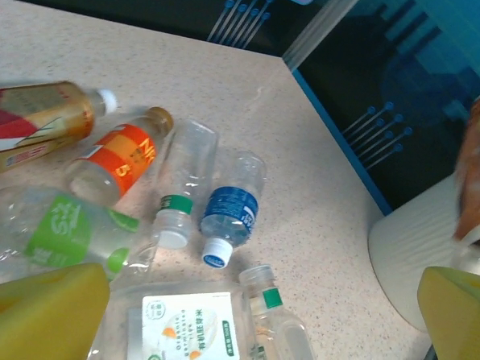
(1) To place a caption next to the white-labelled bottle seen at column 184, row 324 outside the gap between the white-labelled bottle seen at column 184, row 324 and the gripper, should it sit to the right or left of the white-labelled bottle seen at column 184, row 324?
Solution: Left
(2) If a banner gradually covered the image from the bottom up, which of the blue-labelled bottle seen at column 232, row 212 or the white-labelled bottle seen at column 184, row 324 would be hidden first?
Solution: The white-labelled bottle
